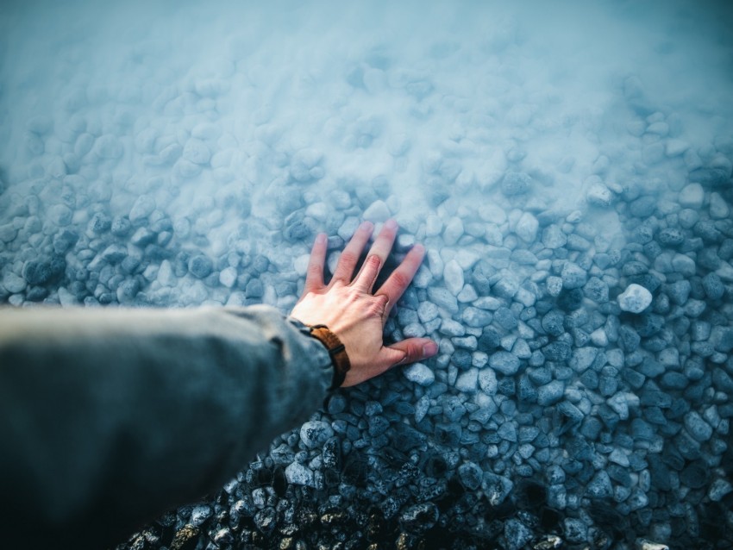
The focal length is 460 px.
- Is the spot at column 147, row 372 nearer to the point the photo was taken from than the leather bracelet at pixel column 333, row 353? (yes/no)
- yes
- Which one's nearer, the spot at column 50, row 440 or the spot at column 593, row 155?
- the spot at column 50, row 440
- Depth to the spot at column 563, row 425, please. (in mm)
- 610 mm
